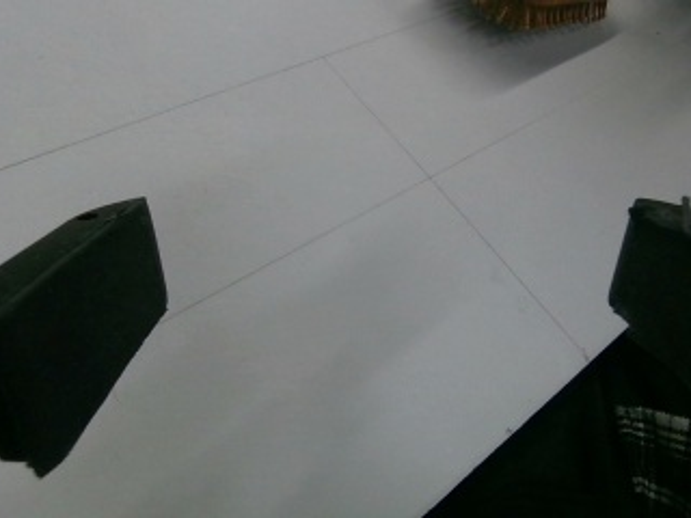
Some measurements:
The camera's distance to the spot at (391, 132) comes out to 237 millimetres.
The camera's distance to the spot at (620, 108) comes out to 274 millimetres.
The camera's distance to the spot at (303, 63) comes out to 250 millimetres.
